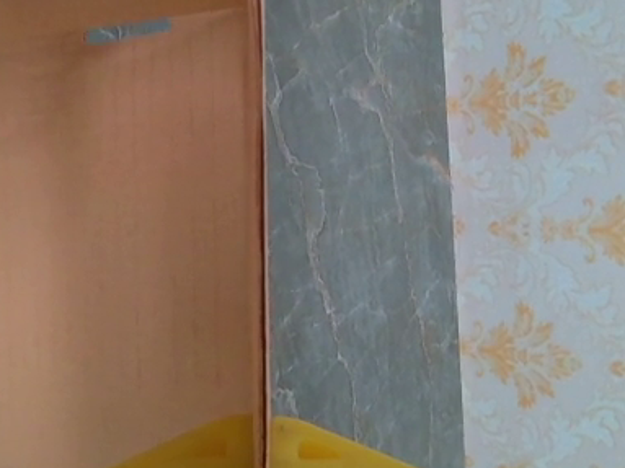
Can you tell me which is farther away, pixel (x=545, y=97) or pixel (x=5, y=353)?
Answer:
pixel (x=545, y=97)
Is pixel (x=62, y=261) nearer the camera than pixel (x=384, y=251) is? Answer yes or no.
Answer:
yes
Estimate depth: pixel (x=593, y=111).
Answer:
Looks like 32.8 cm.
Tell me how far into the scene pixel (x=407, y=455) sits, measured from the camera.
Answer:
Approximately 34.1 cm.
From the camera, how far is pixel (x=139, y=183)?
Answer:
Roughly 13.4 cm.
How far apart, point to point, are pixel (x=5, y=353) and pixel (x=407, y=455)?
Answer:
It's about 24.6 cm.
